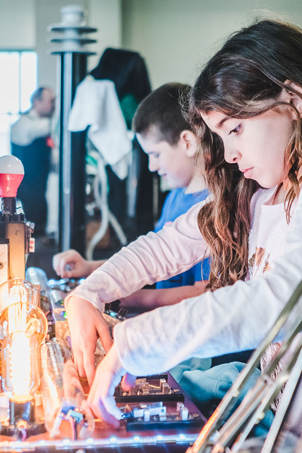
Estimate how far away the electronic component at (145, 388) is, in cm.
72.5
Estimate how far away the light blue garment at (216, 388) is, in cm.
86.3
